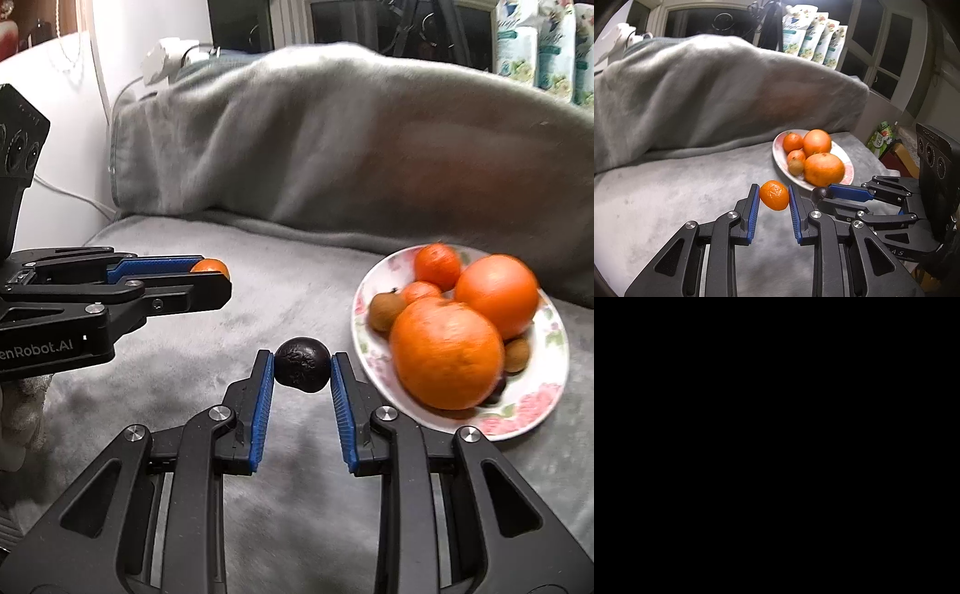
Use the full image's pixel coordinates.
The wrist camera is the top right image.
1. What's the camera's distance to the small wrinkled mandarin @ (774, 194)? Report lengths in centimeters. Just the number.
11.0
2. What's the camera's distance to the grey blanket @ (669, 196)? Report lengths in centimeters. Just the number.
16.2
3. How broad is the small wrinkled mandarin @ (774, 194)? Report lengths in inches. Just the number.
1.1
